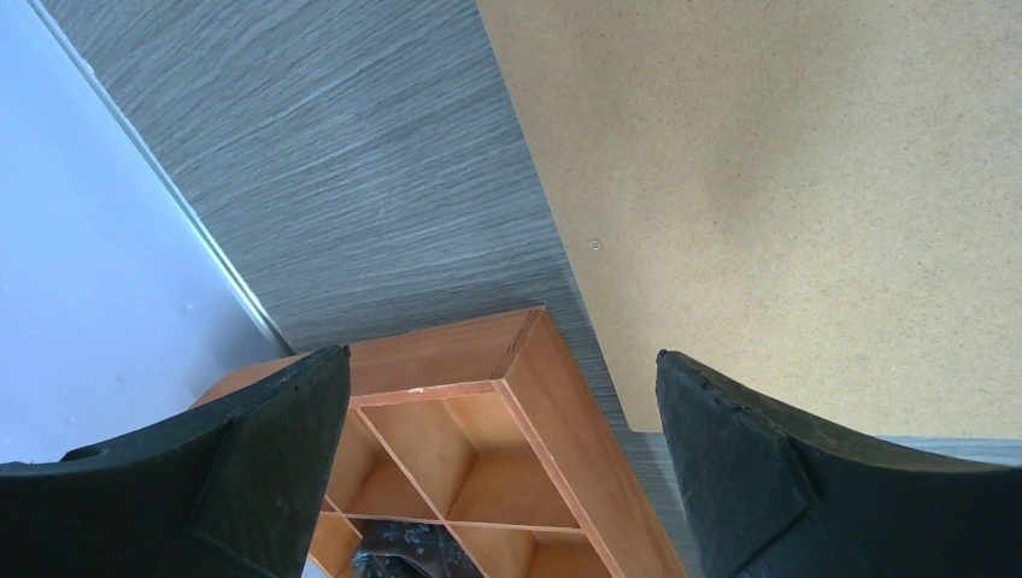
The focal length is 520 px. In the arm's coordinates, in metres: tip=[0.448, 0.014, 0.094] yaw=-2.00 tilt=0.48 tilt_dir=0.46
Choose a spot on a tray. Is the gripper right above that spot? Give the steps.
Tray: pixel (532, 410)
Spot straight below the gripper: (572, 246)
Offset right in the picture ≈ -0.001 m
Offset up in the picture ≈ -0.052 m
Picture right, in the arm's axes = (cos(yaw), sin(yaw)) = (cos(-2.00), sin(-2.00)) = (-0.416, -0.909)
Picture up, in the arm's axes = (-sin(yaw), cos(yaw)) = (0.909, -0.416)
Move = offset right × picture right + offset up × picture up = -0.001 × (-0.416, -0.909) + (-0.052) × (0.909, -0.416) = (-0.047, 0.023) m
New position = tip + move = (0.448, 0.014) + (-0.047, 0.023) = (0.401, 0.037) m
Distance to move = √((-0.047)² + 0.023²) = 0.052 m
Lined up (within 0.02 m)? 0.052 ≥ 0.02, so no
